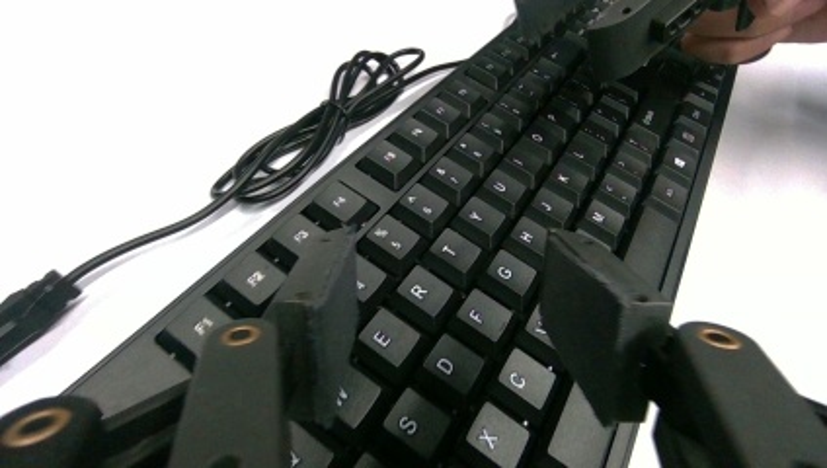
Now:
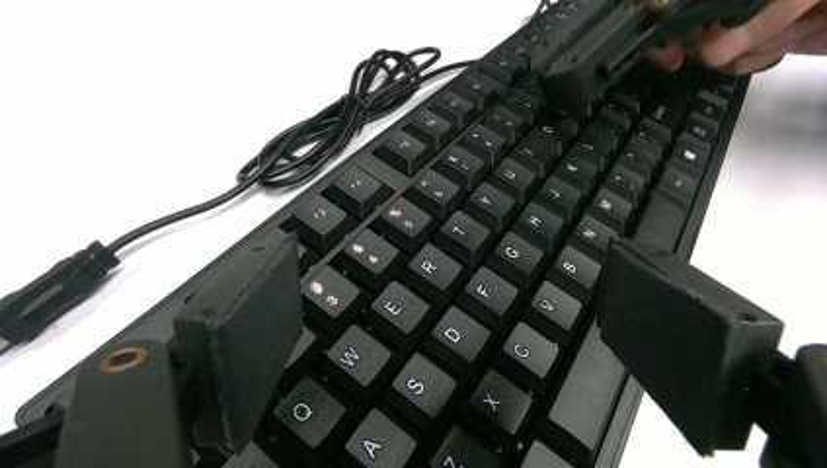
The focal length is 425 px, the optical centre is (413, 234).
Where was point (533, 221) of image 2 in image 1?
[525, 237]
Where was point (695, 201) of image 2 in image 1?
[685, 213]
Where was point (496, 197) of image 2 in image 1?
[486, 213]
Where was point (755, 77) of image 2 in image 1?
[740, 76]
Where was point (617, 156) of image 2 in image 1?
[608, 165]
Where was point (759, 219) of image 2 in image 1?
[747, 226]
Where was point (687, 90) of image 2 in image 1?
[674, 94]
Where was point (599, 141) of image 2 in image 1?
[590, 149]
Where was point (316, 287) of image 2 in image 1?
hidden
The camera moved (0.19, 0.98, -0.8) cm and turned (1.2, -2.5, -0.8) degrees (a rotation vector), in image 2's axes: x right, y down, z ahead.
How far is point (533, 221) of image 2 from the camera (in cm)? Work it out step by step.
In image 1: (525, 237)
Lens distortion: small
Without the rotation = (525, 237) rotated by (-1.2, 2.5, 0.8) degrees = (545, 248)
Shift in y = 248 - 221 = 27 px
Pixels from centre = 248 - 234 = 14 px
Depth = (focal length · move down - pixels from centre · move ahead) / shift = (425 · 0.98 - 14 · (-0.8)) / 27 = (416.5 - (-11.2)) / 27 = 427.7 / 27 = 15.8 cm
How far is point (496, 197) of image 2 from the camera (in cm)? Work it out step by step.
In image 1: (486, 213)
Lens distortion: small
Without the rotation = (486, 213) rotated by (-1.2, 2.5, 0.8) degrees = (505, 223)
Shift in y = 223 - 197 = 26 px
Pixels from centre = 223 - 234 = -11 px
Depth = (focal length · move down - pixels from centre · move ahead) / shift = (425 · 0.98 - (-11) · (-0.8)) / 26 = (416.5 - 8.8) / 26 = 407.7 / 26 = 15.7 cm
